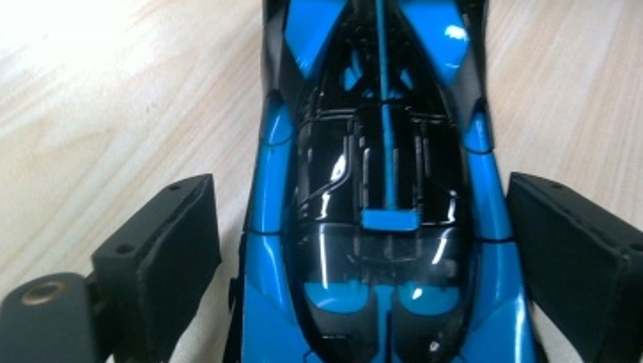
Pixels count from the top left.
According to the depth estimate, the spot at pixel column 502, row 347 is 2.9 inches from the camera.
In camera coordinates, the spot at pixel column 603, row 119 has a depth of 5.4 inches.
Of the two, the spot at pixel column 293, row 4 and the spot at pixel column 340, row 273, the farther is the spot at pixel column 293, row 4.
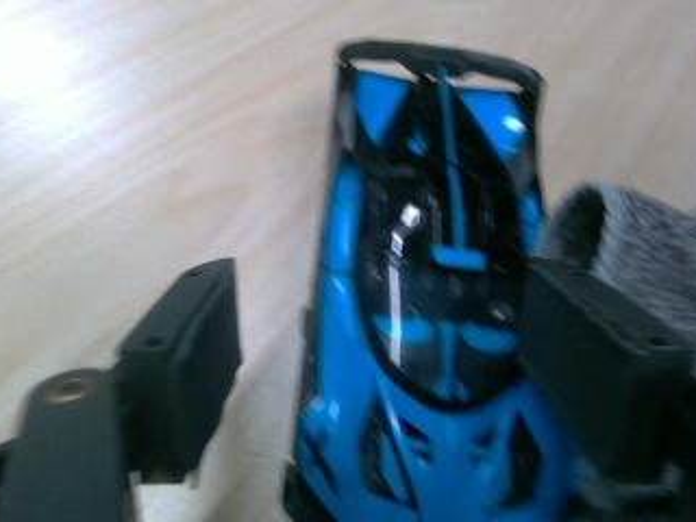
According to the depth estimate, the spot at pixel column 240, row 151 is 6.5 inches from the camera.
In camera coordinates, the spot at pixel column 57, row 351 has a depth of 4.7 inches.
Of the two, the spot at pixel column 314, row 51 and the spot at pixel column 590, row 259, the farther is the spot at pixel column 314, row 51.
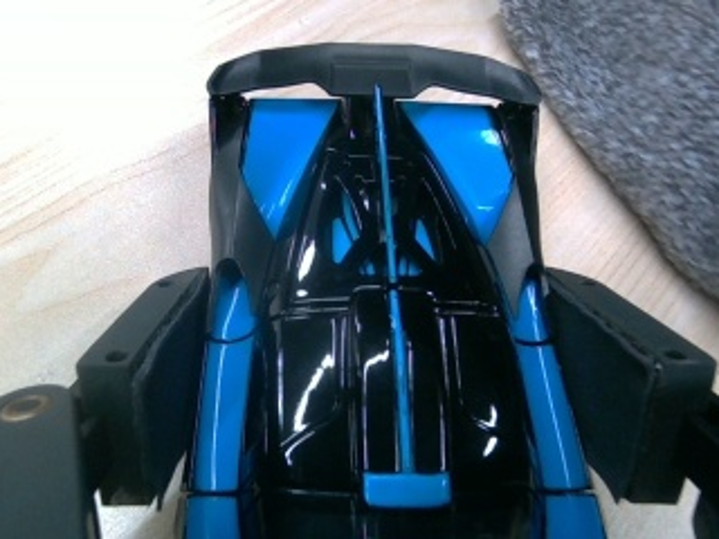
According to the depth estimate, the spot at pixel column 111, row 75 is 5.5 inches from the camera.
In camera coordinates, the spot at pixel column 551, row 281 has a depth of 3.4 inches.
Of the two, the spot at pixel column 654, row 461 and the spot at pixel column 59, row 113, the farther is the spot at pixel column 59, row 113.
